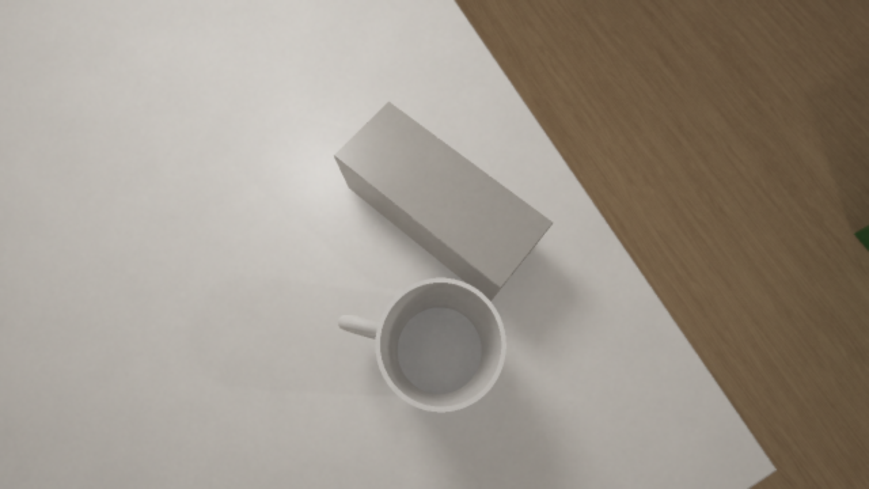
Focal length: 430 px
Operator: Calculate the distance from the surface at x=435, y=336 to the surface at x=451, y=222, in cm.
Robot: around 9.9 cm
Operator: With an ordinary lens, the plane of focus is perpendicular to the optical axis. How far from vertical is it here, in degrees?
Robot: around 73°
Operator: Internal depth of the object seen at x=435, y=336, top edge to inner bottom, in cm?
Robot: around 8.9 cm
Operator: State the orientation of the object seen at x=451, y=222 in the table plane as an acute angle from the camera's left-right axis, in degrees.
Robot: around 40°
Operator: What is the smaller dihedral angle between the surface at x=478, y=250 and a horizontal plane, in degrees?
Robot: around 0°
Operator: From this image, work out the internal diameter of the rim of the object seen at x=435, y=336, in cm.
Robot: around 7.5 cm
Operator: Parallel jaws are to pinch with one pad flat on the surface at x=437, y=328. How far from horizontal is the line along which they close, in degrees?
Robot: around 90°
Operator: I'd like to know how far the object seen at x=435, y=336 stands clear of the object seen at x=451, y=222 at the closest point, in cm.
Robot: around 1.7 cm
